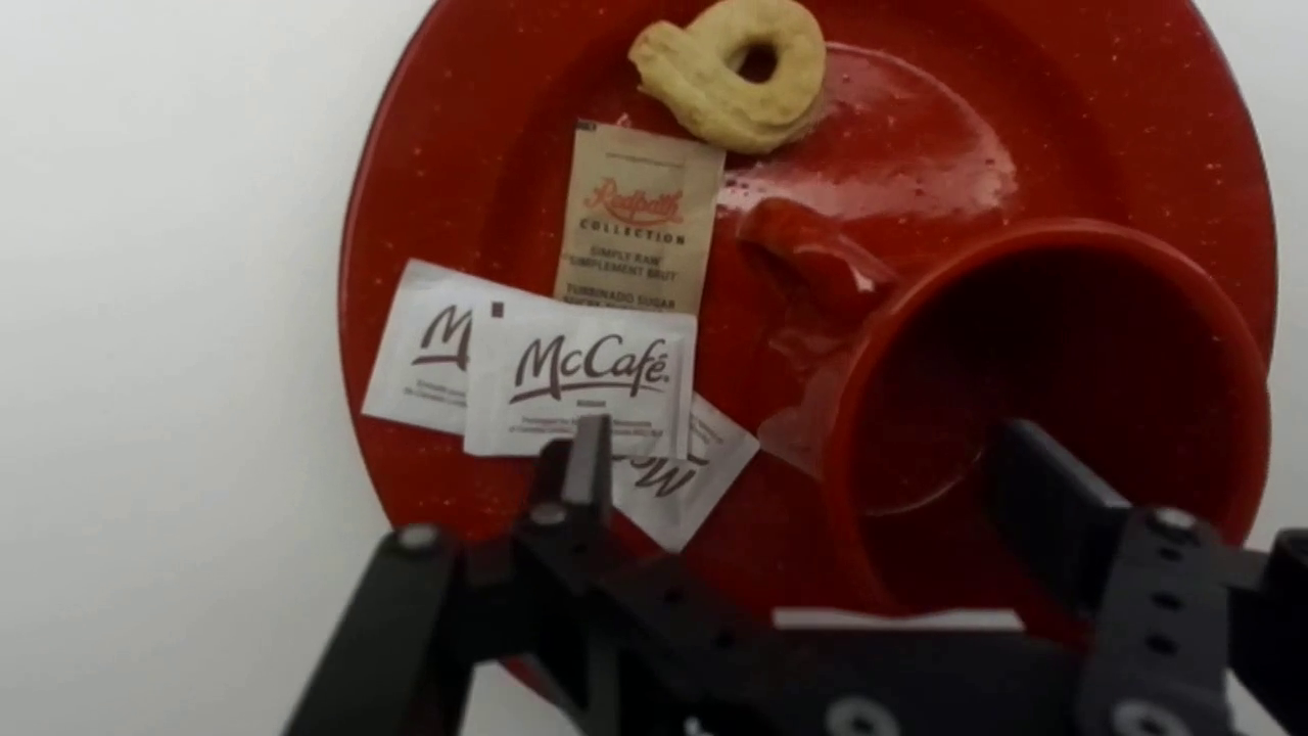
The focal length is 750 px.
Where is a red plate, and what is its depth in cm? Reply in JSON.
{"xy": [1024, 108], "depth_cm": 21.9}
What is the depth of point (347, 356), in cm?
19.3
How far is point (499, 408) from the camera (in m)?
0.200
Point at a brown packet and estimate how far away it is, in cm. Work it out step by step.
Position in the image: (647, 177)
Endpoints: (626, 307), (651, 133)
Apparent size = sqrt((651 - 626)**2 + (307 - 133)**2) = 176 px
Physical size ~ 4.9 cm
Distance = focal length * physical size / apparent size = 750 * 4.9 / 176 = 20.9 cm
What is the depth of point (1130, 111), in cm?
21.2
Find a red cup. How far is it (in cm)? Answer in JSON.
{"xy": [1065, 328], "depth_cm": 20.2}
